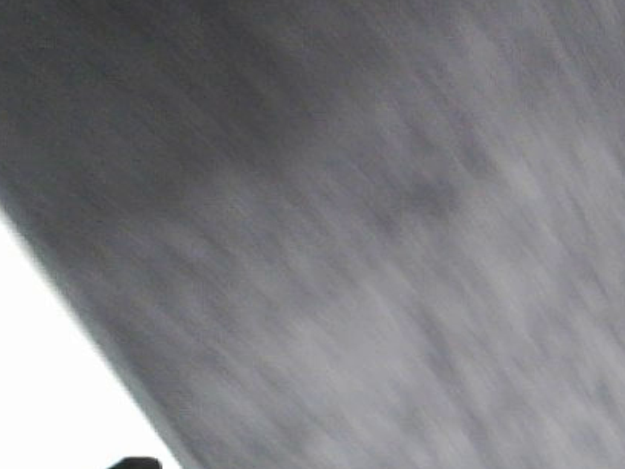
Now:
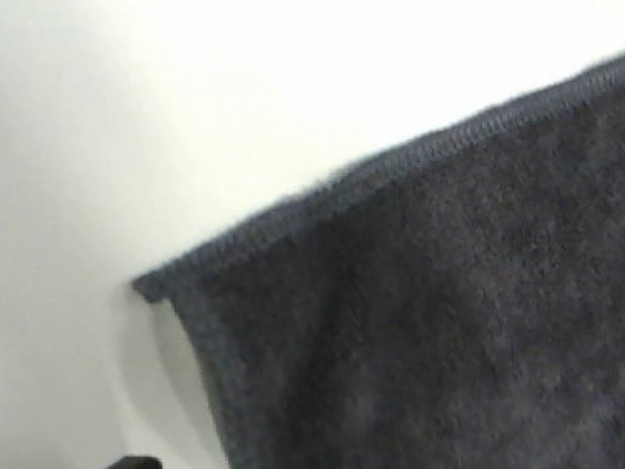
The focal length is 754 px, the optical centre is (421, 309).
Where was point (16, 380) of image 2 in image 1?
out of view
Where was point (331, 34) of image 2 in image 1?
out of view
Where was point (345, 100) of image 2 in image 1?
out of view
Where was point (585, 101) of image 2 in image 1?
out of view
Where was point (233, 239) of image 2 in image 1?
out of view
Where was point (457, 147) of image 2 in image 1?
out of view
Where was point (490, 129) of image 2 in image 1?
out of view
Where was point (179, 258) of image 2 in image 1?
out of view
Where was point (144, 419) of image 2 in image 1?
out of view
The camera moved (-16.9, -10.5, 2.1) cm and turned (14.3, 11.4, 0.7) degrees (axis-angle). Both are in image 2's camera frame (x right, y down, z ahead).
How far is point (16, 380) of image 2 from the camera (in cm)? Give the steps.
In image 1: out of view, so can't triangulate
Estimated depth ≈ 12.5 cm
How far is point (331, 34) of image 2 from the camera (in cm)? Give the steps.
In image 1: out of view, so can't triangulate
Estimated depth ≈ 15.5 cm
